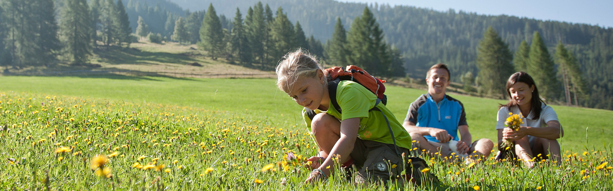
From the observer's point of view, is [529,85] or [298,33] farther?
[298,33]

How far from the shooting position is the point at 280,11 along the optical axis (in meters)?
58.3

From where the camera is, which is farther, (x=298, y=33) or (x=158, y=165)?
(x=298, y=33)

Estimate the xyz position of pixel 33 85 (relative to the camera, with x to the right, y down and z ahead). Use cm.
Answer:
(-1678, -60, 2005)

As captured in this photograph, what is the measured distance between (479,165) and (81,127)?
4187mm

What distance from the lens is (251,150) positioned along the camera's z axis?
3.12 m

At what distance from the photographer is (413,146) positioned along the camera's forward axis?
13.1 feet

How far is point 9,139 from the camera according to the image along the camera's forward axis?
285cm

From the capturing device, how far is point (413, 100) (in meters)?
23.2

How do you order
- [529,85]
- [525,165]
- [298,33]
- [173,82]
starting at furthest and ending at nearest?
1. [298,33]
2. [173,82]
3. [529,85]
4. [525,165]

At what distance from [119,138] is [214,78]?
37039 mm

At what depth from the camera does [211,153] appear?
2854 mm

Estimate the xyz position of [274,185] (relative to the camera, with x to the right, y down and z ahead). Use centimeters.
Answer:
(-20, 58, 207)

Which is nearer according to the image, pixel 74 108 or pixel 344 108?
pixel 344 108

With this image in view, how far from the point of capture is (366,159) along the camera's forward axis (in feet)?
9.27

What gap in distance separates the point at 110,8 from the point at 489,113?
254 feet

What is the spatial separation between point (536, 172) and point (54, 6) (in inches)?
2283

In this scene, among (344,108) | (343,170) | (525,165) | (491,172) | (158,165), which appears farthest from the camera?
(525,165)

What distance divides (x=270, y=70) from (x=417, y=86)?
25440 mm

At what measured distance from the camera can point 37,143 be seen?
2607mm

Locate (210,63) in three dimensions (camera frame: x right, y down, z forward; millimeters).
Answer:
(-17610, -5909, 60094)

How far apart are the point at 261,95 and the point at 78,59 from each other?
39.0 m

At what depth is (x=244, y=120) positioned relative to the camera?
7.20m
